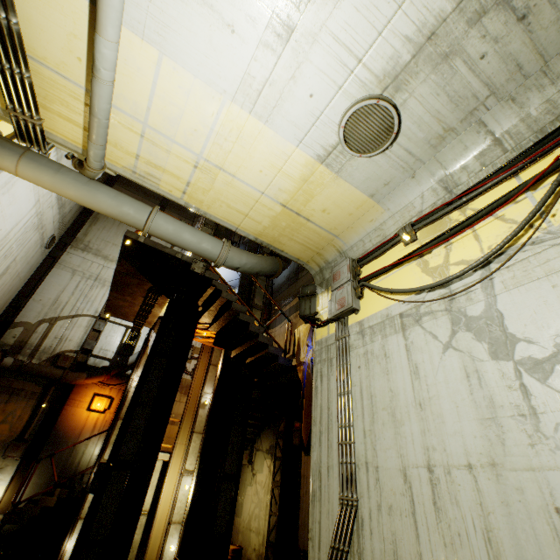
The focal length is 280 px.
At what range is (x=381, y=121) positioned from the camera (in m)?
3.80

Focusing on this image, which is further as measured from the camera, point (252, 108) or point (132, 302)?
point (132, 302)

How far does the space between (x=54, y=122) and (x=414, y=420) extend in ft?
21.6

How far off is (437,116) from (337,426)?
182 inches

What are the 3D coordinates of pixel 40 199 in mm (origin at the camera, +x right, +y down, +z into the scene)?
(-9548, -3229, 11172)

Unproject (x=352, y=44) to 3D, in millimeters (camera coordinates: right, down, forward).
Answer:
(833, -2722, 3232)

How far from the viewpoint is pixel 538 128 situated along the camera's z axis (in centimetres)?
340

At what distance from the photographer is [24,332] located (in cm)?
1263

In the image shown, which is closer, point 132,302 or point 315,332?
point 315,332

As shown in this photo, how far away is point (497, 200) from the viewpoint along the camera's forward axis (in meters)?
3.35

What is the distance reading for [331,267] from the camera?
6.11 m

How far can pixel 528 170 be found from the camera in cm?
332

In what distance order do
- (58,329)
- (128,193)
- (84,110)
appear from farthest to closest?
(128,193) > (58,329) > (84,110)

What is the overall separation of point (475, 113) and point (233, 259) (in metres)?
4.51

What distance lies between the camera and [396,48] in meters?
3.22

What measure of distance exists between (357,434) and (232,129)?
15.6 ft

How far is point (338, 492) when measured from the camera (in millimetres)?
3809

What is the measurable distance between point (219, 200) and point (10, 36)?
3.17 meters

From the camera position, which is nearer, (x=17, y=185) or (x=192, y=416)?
(x=17, y=185)

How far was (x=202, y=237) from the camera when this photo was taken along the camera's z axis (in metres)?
5.58

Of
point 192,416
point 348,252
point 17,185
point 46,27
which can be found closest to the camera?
point 46,27

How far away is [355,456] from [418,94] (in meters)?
4.82

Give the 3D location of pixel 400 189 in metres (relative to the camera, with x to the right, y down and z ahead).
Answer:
(2.00, -1.51, 4.66)
